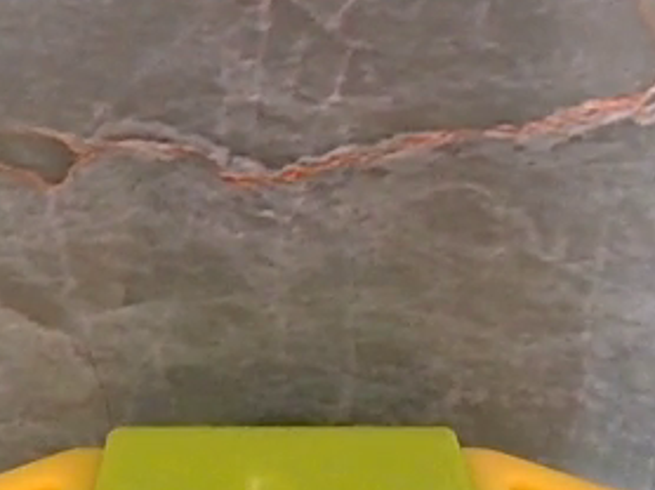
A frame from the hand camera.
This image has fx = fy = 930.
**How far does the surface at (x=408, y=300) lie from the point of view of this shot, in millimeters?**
89 millimeters

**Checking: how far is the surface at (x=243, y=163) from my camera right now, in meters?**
0.081 meters

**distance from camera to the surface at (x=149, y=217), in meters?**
0.082 meters

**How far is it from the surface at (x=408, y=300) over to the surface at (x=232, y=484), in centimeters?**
2.4 centimeters

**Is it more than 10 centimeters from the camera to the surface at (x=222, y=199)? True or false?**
false

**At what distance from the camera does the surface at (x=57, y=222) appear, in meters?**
0.081 meters

